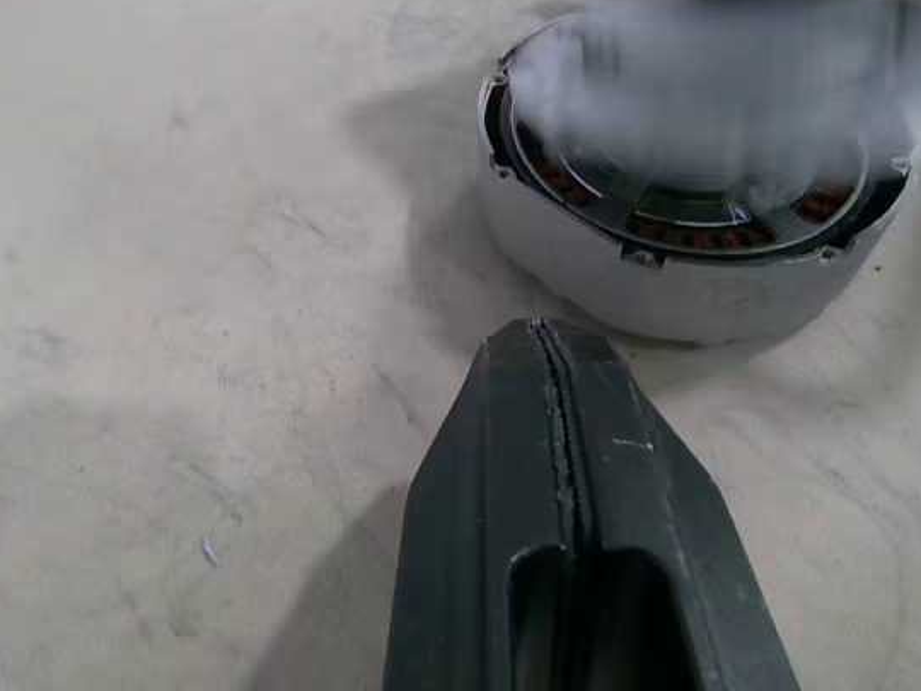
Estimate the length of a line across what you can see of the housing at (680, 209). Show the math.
Real span ~ 7.2 cm
Opposite edges: (482, 136), (855, 273)
Apparent span = sqrt((855 - 482)**2 + (273 - 136)**2) = 397 px
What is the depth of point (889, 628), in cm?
9.8
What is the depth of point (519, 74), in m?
0.13
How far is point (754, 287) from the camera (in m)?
0.11
